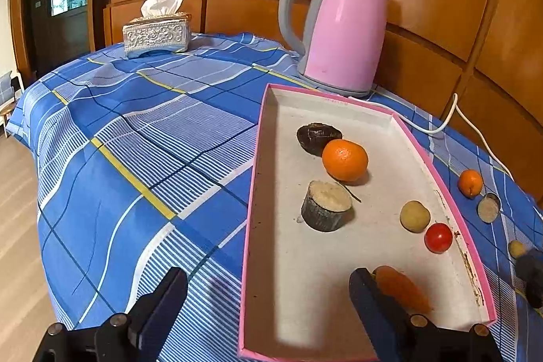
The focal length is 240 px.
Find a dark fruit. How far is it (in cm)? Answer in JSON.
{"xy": [317, 137], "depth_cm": 21.5}
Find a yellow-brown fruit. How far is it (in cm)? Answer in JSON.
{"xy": [415, 216], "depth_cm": 17.4}
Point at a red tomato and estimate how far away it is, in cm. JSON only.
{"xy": [438, 238], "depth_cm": 16.4}
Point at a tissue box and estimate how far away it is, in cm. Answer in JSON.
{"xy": [157, 32], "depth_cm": 42.5}
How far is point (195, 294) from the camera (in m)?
0.137
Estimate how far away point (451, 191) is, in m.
0.251
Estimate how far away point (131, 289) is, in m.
0.151
